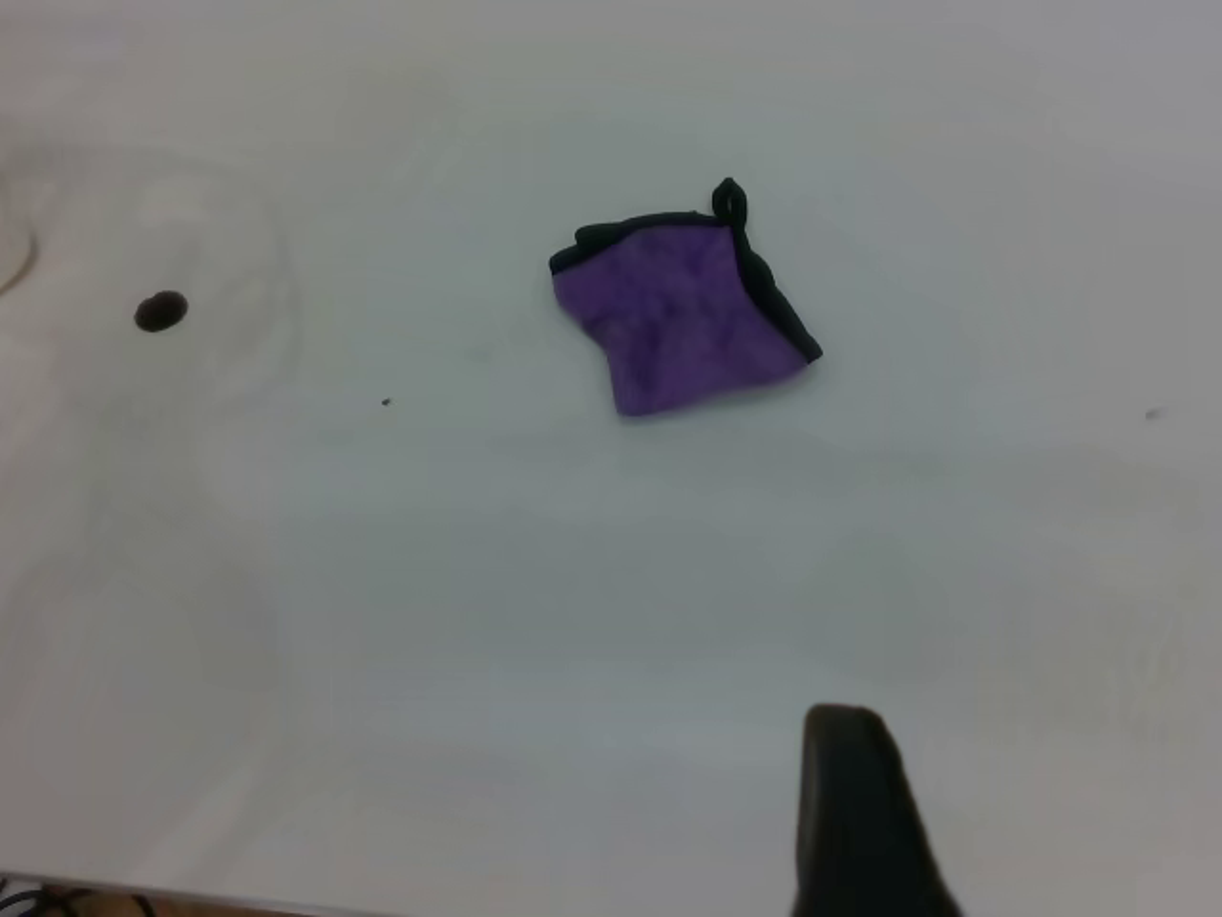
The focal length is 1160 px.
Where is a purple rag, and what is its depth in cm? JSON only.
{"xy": [682, 325], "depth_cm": 59.2}
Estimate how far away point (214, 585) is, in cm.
54.1
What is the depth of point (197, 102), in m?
0.727
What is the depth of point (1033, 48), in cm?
69.2
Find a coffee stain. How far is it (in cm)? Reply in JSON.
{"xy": [159, 308], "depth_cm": 63.8}
